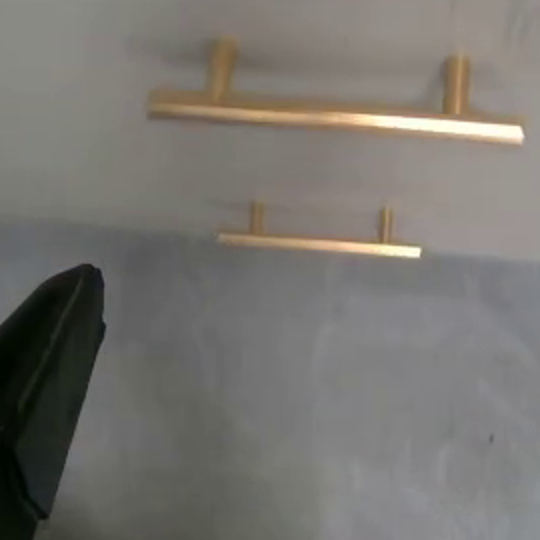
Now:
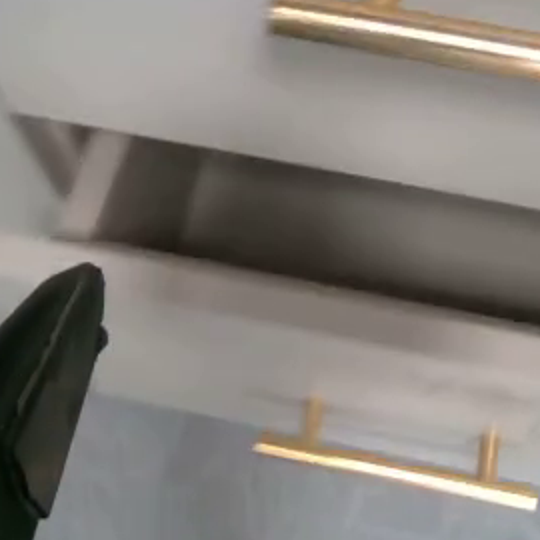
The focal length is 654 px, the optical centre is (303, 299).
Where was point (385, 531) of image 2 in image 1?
[358, 364]
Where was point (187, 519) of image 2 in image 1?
[142, 378]
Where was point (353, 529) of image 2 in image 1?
[323, 366]
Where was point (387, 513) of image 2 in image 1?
[359, 345]
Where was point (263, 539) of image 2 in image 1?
[227, 389]
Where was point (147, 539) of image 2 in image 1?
[101, 405]
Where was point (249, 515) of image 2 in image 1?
[209, 366]
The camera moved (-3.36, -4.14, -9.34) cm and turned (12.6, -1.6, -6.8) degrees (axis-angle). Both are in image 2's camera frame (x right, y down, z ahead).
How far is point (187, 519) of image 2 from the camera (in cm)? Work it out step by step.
Match in image 1: (142, 378)
Lens distortion: small
Corrected for the turn = (142, 378) rotated by (-12.6, 1.6, 6.8) degrees = (137, 509)
Disparity in x = 137 − 187 = -50 px
Pixels from centre = 137 − 303 = -166 px
Depth = (focal length × move right − pixels from centre × move ahead) ÷ disparity = (654 × (-3.36) − (-166) × (-9.34)) ÷ (-50) = (-2197.44 − 1550.44) ÷ (-50) = -3747.88 ÷ (-50) = 75.0 cm
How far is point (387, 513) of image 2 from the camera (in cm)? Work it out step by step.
Match in image 1: (359, 345)
Lens distortion: small
Corrected for the turn = (359, 345) rotated by (-12.6, 1.6, 6.8) degrees = (365, 502)
Disparity in x = 365 − 387 = -22 px
Pixels from centre = 365 − 303 = 62 px
Depth = (focal length × move right − pixels from centre × move ahead) ÷ disparity = (654 × (-3.36) − 62 × (-9.34)) ÷ (-22) = (-2197.44 − (-579.08)) ÷ (-22) = -1618.36 ÷ (-22) = 73.6 cm
